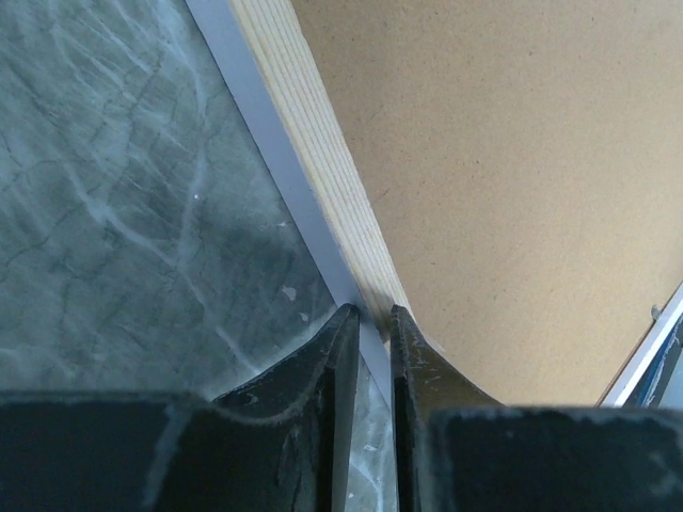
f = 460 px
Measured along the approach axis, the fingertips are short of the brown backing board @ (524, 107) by 4 inches.
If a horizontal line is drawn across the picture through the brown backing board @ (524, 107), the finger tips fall below it.
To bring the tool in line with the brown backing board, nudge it right.
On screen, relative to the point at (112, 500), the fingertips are higher.
